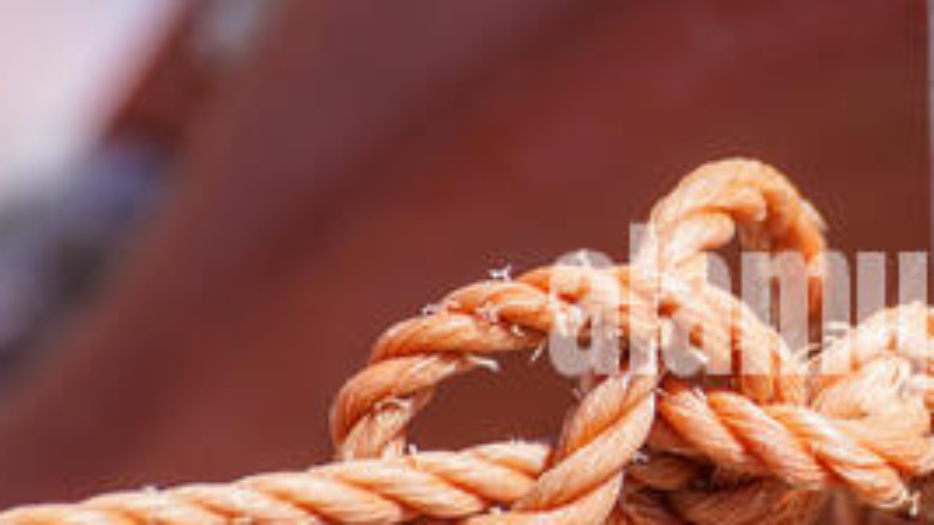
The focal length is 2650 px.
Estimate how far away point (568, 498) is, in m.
0.551
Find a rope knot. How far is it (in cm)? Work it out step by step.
Position in the image: (648, 400)
Edges: (341, 456), (921, 344)
Size in the image = sqrt((921 - 341)^2 + (456 - 344)^2) = 591 px
Physical size ≈ 12.5 cm
Depth = focal length * physical size / size in the image = 2650 * 12.5 / 591 = 56.0 cm
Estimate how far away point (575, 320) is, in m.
0.555
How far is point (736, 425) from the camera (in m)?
0.559
